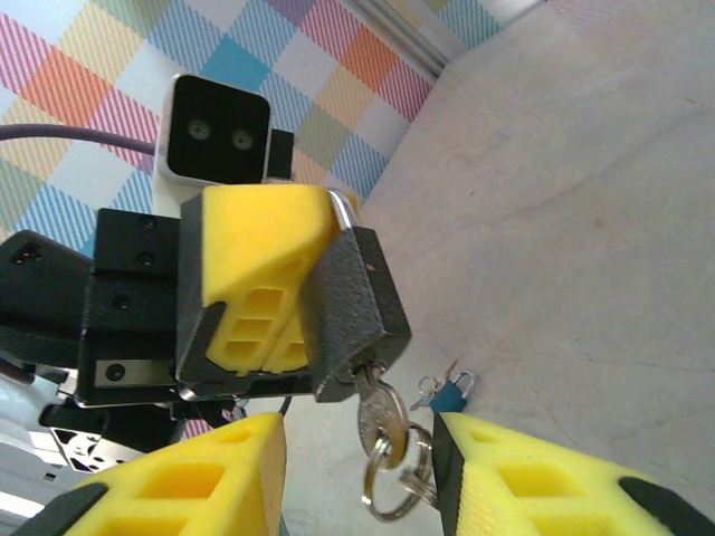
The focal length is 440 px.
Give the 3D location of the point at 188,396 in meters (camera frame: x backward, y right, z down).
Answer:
(-0.149, -0.056, 0.043)

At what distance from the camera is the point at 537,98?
1.526 feet

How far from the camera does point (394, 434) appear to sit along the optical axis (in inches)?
3.26

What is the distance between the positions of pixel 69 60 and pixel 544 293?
0.71 m

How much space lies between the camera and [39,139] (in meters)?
0.63

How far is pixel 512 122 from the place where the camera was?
48.5 cm

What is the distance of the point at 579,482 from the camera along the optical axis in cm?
6.3

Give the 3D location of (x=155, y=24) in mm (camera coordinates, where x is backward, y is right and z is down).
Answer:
(-671, -303, -379)

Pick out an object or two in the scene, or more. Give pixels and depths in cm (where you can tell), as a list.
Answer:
- small blue padlock (453,393): 32.3 cm
- silver key (381,409): 8.6 cm
- lock (360,299): 8.9 cm
- key ring (398,482)

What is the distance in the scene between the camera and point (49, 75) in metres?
0.63

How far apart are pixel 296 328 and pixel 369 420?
4.7 cm

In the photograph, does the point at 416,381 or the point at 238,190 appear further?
the point at 416,381

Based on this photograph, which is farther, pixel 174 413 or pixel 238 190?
pixel 174 413

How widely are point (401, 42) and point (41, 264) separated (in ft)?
2.51

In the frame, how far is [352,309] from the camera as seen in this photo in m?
0.09

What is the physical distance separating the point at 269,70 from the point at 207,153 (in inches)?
24.92

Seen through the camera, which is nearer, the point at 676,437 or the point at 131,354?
the point at 131,354

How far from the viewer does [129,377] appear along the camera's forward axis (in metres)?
0.15
